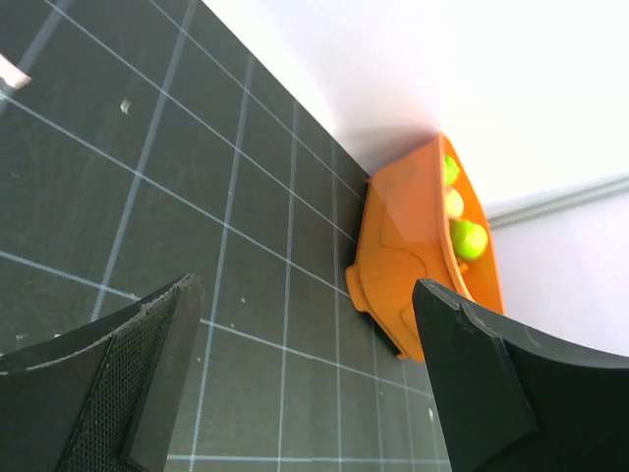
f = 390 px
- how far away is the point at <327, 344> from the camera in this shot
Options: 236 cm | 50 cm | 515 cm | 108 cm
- 50 cm
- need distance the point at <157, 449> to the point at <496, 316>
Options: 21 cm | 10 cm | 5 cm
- 10 cm
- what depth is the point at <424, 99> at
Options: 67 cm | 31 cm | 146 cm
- 67 cm
